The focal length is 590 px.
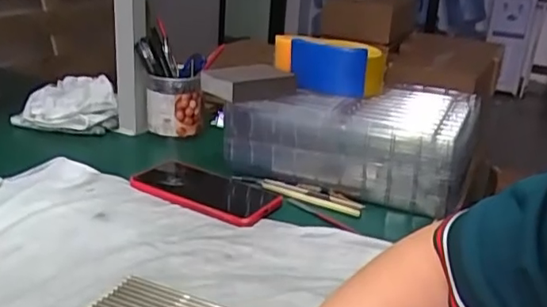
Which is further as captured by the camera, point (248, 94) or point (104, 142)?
point (104, 142)

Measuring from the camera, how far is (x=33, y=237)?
0.550 m

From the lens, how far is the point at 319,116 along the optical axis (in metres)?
0.669

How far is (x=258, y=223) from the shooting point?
0.589m

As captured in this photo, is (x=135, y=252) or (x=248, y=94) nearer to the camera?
(x=135, y=252)

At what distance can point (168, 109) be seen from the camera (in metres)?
0.780

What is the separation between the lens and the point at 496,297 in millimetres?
335

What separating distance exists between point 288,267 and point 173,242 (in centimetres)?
11.3

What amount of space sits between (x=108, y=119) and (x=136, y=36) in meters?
0.139

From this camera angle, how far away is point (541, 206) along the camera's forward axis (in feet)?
1.007

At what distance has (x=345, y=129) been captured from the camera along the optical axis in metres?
0.649

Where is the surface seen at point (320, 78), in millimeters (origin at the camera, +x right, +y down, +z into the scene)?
(57, -91, 712)

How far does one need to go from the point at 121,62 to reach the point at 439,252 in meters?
0.514

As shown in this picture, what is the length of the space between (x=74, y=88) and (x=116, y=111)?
0.240 feet

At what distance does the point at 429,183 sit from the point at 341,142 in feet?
0.348

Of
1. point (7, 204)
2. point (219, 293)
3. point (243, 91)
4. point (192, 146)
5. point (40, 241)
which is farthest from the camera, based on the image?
point (192, 146)

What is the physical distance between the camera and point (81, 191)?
2.119 ft

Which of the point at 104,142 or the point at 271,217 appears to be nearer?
the point at 271,217

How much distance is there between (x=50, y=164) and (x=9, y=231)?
13.4 centimetres

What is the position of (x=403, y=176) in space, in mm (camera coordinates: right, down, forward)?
(140, 25, 634)

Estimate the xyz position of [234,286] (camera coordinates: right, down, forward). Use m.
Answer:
(-0.033, 0.113, 0.500)

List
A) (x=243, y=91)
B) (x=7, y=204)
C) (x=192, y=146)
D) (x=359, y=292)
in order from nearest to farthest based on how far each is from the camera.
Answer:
(x=359, y=292)
(x=7, y=204)
(x=243, y=91)
(x=192, y=146)

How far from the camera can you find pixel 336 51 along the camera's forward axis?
2.278 feet
